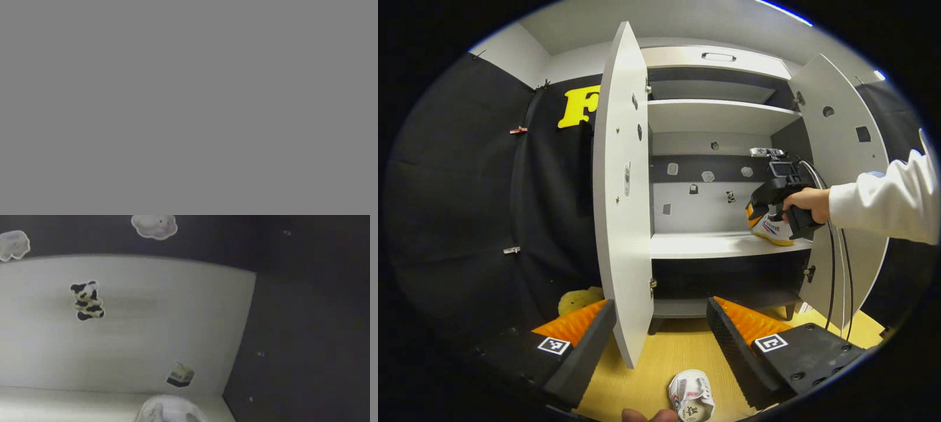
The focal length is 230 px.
Relative to the camera, point 245,417 sits at a depth of 25.5 cm.
Between point 133,319 and point 293,257, the lens is nearest to point 293,257.
From the camera's viewpoint, the closer of point 110,217 and point 206,281 is point 110,217.
Point 6,251 sits 19.8 cm from the camera.
